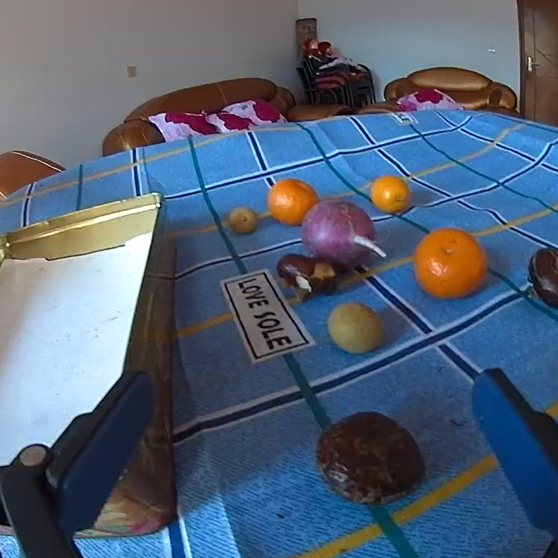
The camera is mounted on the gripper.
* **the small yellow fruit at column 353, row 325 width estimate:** 28 millimetres
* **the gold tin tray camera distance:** 109 millimetres
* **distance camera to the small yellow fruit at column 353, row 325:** 194 millimetres
